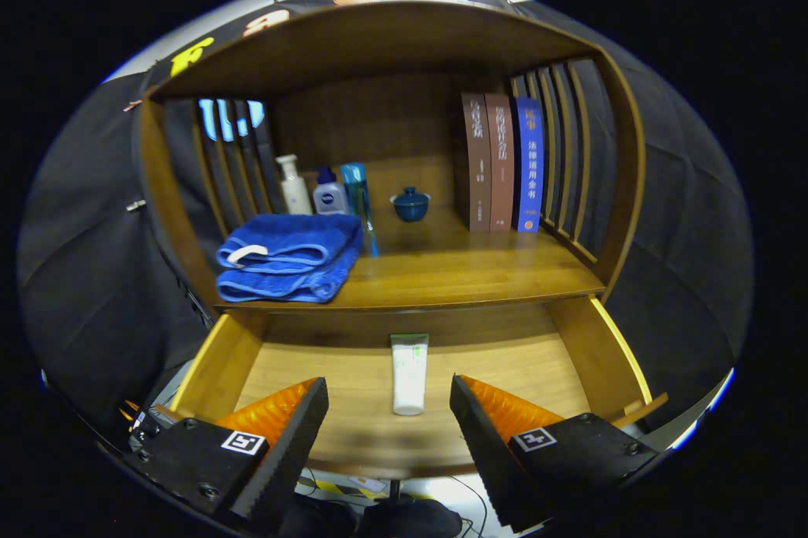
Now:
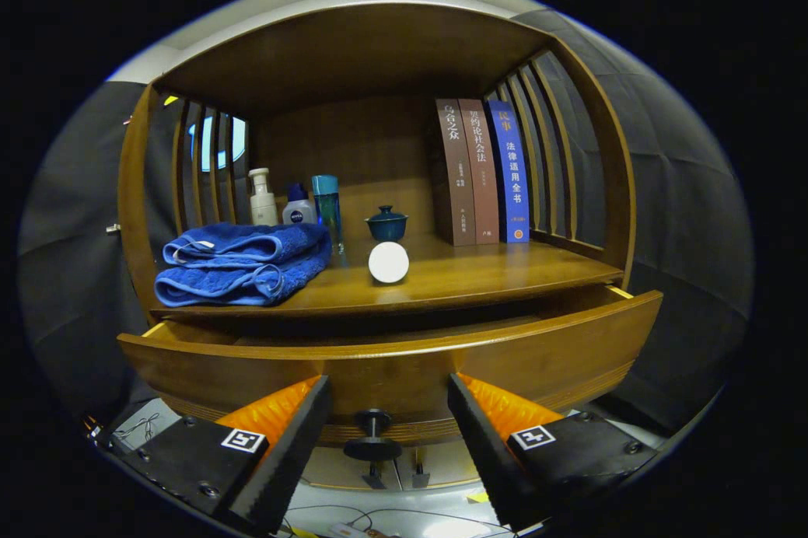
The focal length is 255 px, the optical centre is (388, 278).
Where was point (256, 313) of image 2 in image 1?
[314, 309]
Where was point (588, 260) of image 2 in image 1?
[582, 267]
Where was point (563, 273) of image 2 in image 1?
[556, 284]
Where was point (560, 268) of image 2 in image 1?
[555, 277]
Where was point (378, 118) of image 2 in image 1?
[400, 96]
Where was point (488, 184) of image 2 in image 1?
[506, 180]
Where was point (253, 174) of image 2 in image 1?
[281, 161]
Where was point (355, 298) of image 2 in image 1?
[387, 298]
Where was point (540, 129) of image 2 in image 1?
[563, 131]
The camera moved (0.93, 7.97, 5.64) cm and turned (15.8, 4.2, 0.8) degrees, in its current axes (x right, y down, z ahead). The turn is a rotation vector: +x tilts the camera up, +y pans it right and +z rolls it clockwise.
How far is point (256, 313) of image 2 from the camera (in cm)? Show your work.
Match in image 1: (314, 309)
Lens distortion: too large to triangulate
Depth ~ 19.1 cm
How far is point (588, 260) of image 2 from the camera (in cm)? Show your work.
Match in image 1: (582, 267)
Lens distortion: too large to triangulate
Depth ~ 22.9 cm
